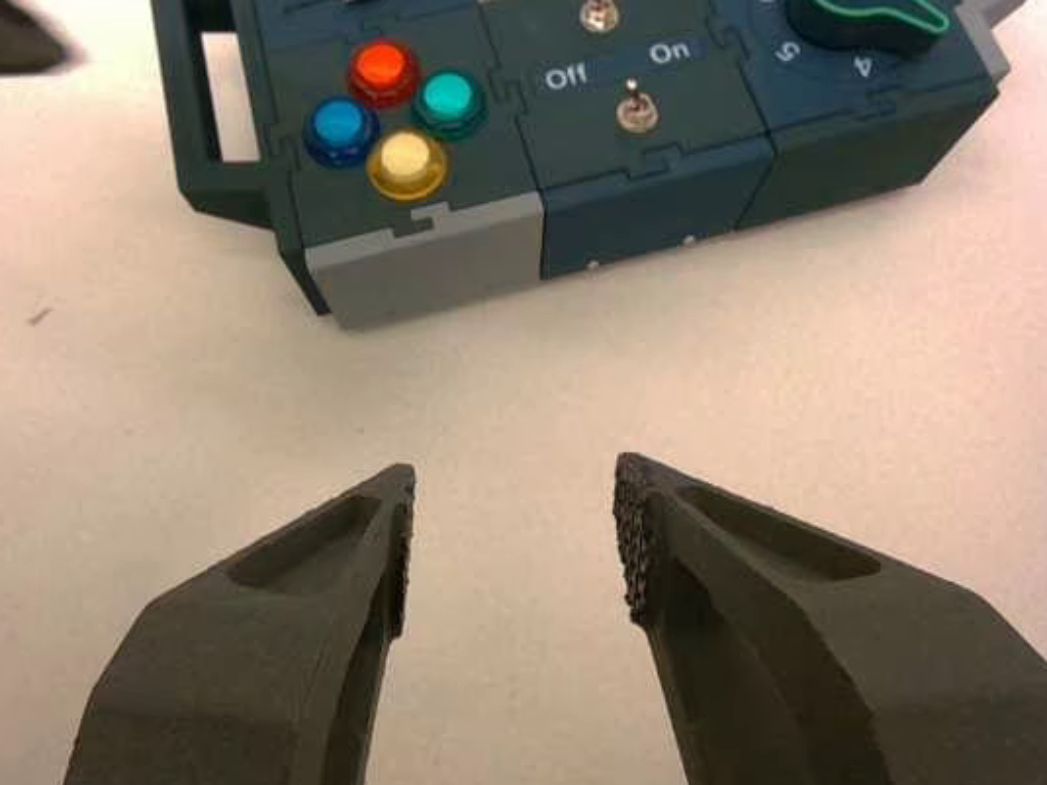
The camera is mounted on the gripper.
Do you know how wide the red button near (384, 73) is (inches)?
Somewhere near 1.2 inches.

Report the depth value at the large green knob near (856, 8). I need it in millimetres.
The depth is 332 millimetres.

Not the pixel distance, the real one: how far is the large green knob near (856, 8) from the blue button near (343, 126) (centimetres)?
roughly 21.2 centimetres

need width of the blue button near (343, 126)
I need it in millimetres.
Somewhere near 27 millimetres.

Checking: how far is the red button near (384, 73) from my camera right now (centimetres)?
Somewhere near 35.1 centimetres.

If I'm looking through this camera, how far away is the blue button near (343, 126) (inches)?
Its depth is about 13.5 inches.

